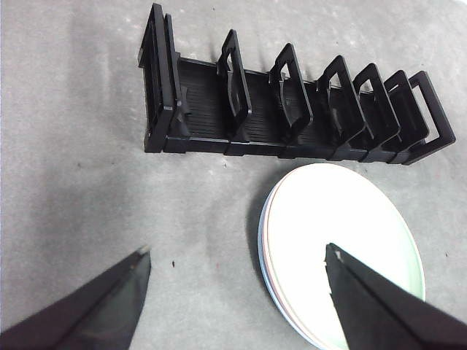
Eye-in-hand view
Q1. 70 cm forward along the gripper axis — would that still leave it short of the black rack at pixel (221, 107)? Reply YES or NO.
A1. NO

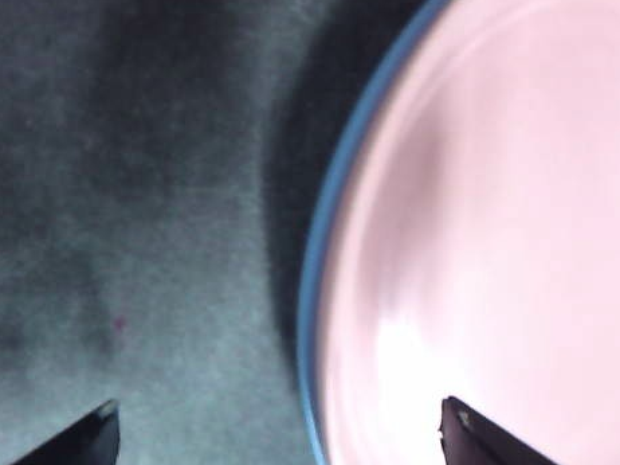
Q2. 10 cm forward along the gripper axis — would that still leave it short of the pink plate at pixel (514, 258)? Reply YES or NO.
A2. NO

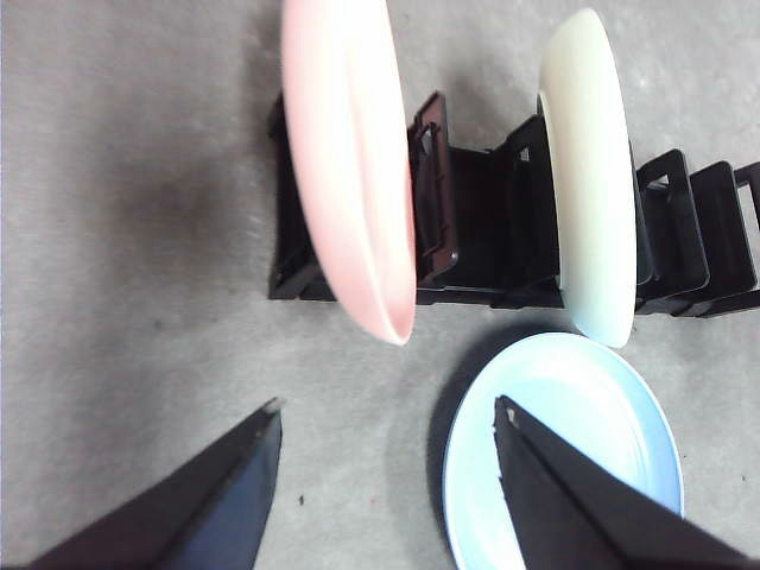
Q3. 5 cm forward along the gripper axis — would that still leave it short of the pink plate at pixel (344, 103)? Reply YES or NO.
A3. YES

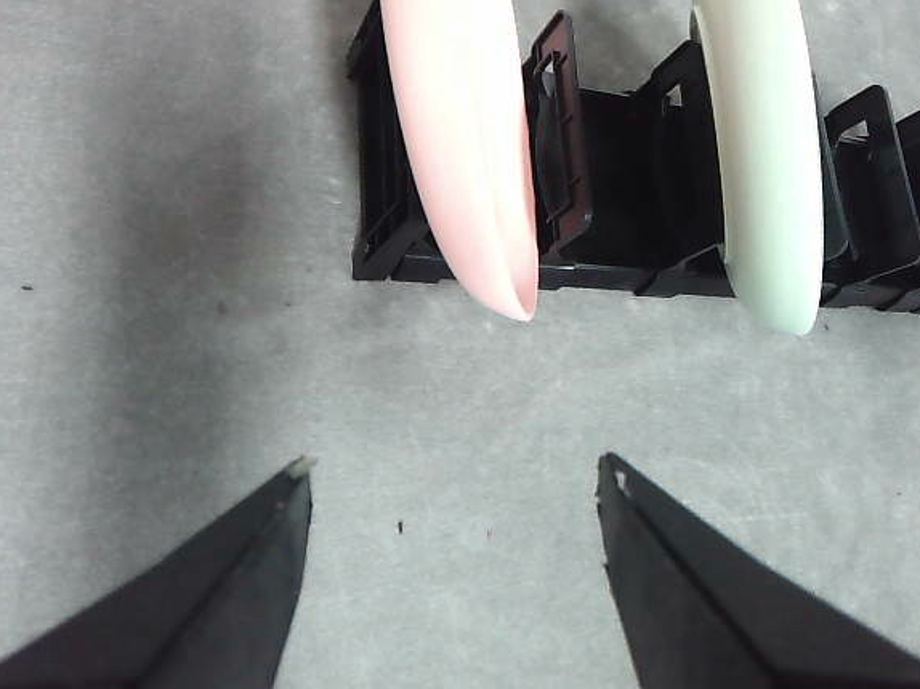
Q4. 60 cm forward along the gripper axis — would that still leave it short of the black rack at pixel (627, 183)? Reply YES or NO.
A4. NO

